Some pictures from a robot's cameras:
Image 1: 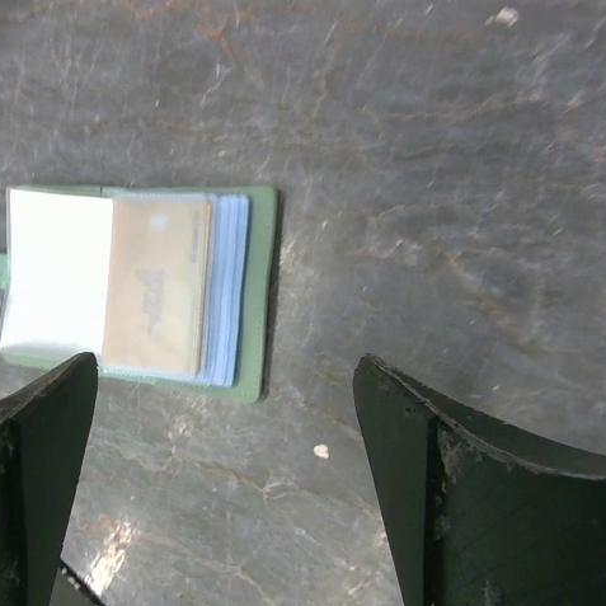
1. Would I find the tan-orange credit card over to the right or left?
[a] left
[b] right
a
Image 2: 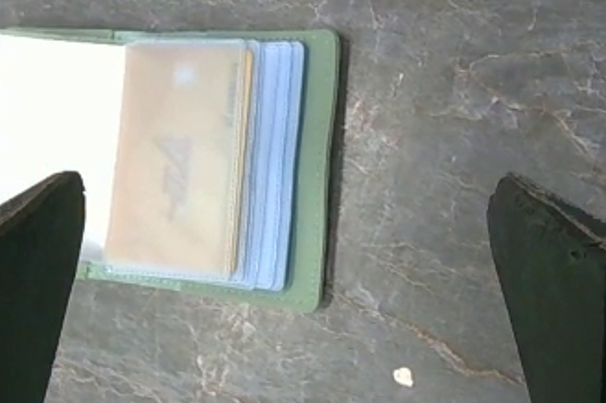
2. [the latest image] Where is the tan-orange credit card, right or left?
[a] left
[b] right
a
